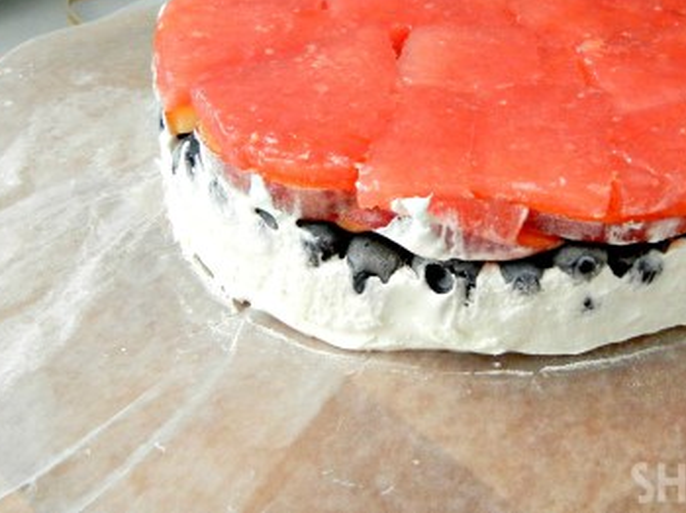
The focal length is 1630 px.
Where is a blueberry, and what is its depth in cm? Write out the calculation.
Pixel: (447, 275)
Edges: (412, 267), (475, 277)
Span in the image = sqrt((475 - 412)^2 + (277 - 267)^2) = 64 px
Actual span: about 1.9 cm
Depth = focal length * actual span / span in the image = 1630 * 1.9 / 64 = 48.4 cm
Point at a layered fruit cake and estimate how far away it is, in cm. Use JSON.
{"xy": [489, 126], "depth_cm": 48.2}
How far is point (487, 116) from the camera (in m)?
0.487
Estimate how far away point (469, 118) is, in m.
0.486
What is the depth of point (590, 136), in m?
0.478
